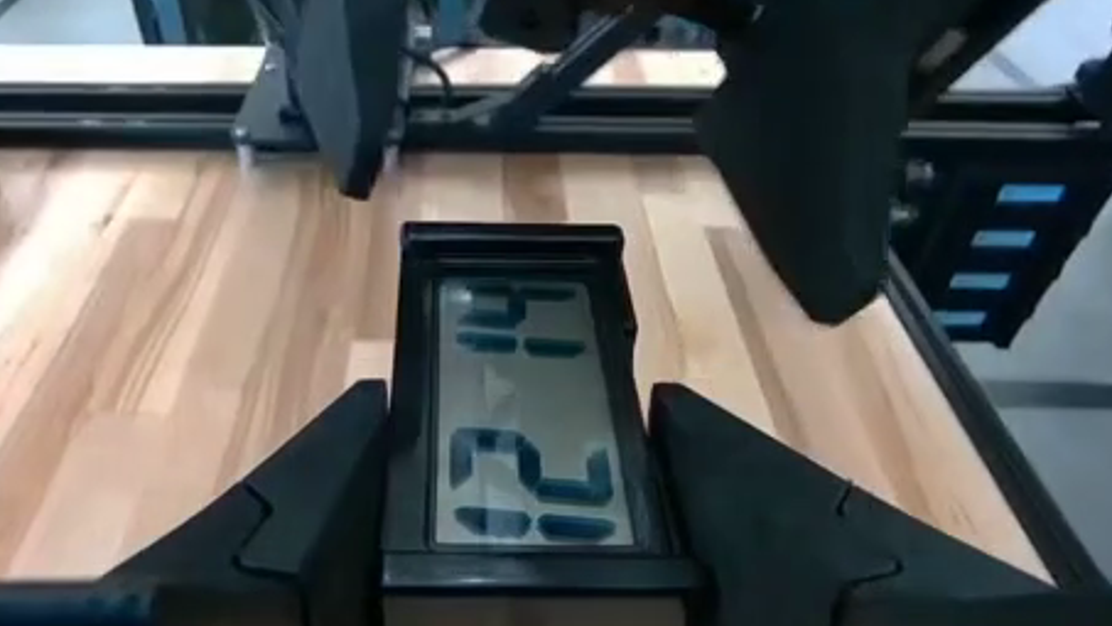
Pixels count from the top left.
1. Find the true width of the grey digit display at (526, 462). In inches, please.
0.9 inches
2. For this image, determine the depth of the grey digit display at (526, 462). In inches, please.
3.7 inches
